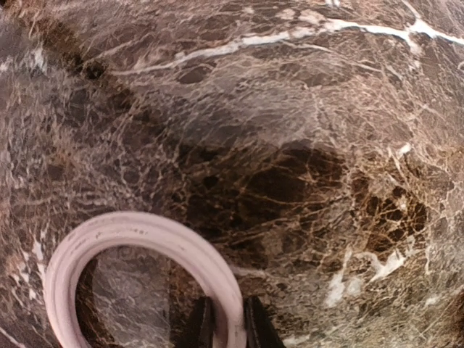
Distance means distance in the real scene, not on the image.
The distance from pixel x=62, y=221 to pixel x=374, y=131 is 0.16 m.
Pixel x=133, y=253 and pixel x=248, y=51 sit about 0.11 m from each other.
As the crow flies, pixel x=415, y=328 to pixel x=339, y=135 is 0.11 m.
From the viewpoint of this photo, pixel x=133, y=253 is 0.10 m away.
